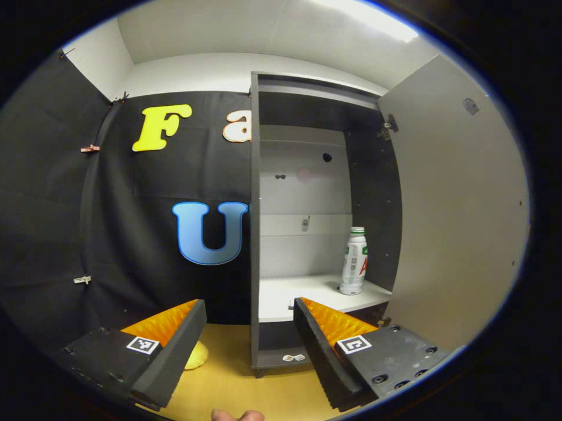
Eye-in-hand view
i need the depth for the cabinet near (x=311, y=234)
64.6 centimetres.
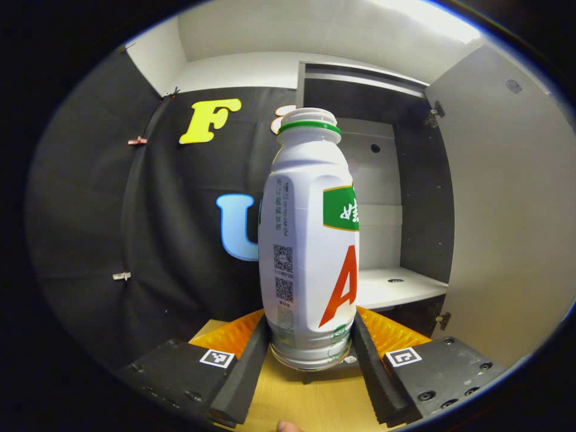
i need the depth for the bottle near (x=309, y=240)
8.8 centimetres.
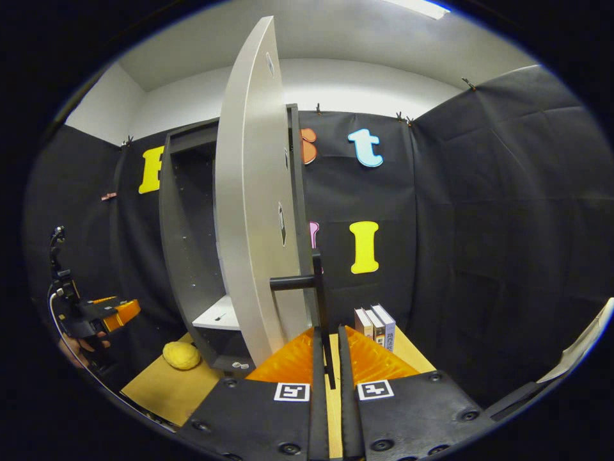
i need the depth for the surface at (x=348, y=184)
103.2 centimetres.
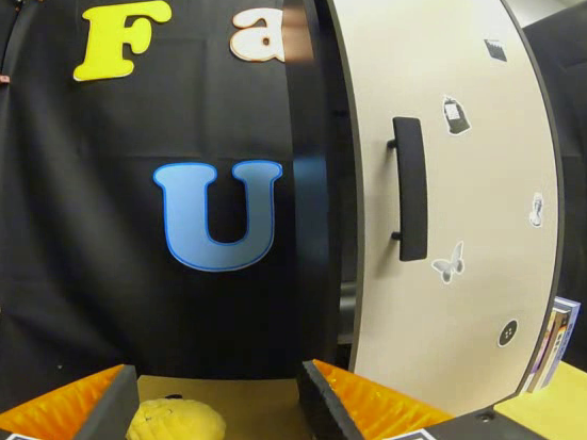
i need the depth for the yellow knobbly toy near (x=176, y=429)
44.5 centimetres.
